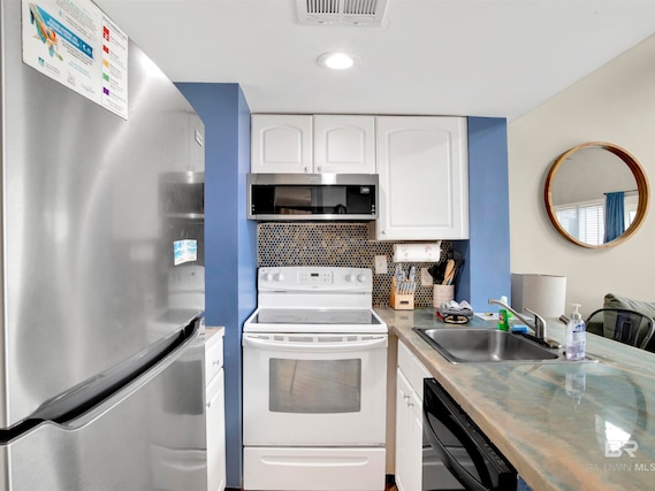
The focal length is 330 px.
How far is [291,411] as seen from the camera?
180 cm

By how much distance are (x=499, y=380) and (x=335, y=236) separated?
1.51 meters

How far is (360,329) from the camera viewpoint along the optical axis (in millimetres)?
1827

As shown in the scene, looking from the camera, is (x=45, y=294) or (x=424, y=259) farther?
(x=424, y=259)

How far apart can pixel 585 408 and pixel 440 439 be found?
0.45 m

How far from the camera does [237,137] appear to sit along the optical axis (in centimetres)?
178

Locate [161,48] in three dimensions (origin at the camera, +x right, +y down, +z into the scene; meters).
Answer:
(-0.74, -0.87, 1.45)

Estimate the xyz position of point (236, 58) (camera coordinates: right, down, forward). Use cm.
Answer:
(-42, -87, 152)

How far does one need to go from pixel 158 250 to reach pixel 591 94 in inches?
138

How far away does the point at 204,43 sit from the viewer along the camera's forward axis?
1.41 metres

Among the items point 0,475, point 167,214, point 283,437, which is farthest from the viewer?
point 283,437

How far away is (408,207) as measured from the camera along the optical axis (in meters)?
2.21

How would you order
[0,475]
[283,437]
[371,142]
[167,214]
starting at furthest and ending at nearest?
[371,142], [283,437], [167,214], [0,475]

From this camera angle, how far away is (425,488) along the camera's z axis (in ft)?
4.32

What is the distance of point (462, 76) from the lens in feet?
5.66

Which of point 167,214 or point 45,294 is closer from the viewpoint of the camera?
point 45,294

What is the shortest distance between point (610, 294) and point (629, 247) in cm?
49

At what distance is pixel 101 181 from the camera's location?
0.51 m

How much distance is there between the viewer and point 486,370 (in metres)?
1.18

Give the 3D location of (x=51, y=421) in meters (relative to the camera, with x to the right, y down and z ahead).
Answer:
(-0.36, 0.23, 0.42)

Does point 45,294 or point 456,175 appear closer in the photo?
point 45,294

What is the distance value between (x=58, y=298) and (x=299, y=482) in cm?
183

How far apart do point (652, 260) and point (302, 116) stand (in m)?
3.02
